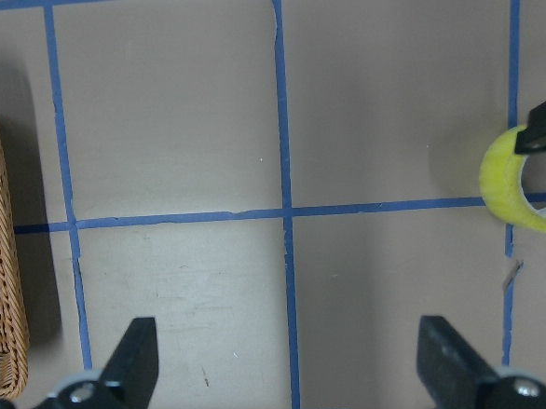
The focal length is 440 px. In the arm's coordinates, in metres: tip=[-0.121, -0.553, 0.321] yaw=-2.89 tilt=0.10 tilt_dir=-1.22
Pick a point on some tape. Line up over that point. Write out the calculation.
Tape: pixel (501, 168)
Going straight down, the gripper lands at: (275, 225)
Offset right in the picture ~ 0.221 m
Offset up in the picture ~ 0.060 m
Picture right, in the arm's axes = (cos(yaw), sin(yaw)) = (cos(-2.89), sin(-2.89)) = (-0.969, -0.249)
Picture up, in the arm's axes = (-sin(yaw), cos(yaw)) = (0.249, -0.969)
Move = offset right * picture right + offset up * picture up = 0.221 * (-0.969, -0.249) + 0.060 * (0.249, -0.969) = (-0.199, -0.113) m
Goal = tip + move = (-0.121, -0.553) + (-0.199, -0.113) = (-0.320, -0.666) m
Distance to move = sqrt((-0.199)**2 + (-0.113)**2) = 0.229 m
Lined up already (within 0.02 m)? 0.229 >= 0.02, so no
